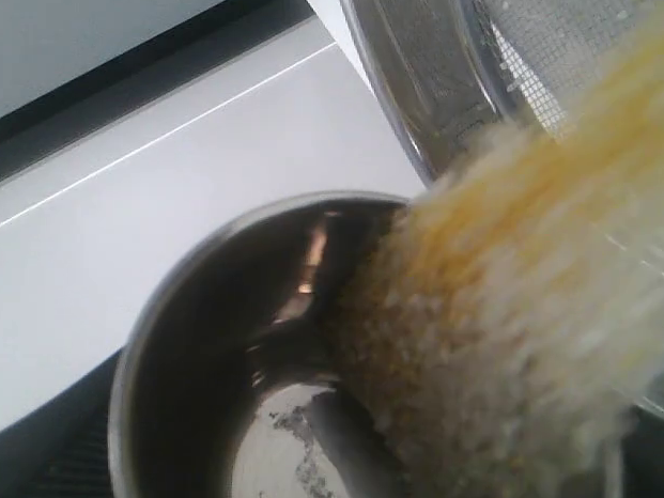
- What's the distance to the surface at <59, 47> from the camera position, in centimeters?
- Looks like 68.8cm.
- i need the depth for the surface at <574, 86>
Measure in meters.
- Around 0.180m.
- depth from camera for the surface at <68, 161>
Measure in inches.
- I'd say 30.9in.
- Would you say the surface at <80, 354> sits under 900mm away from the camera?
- Yes
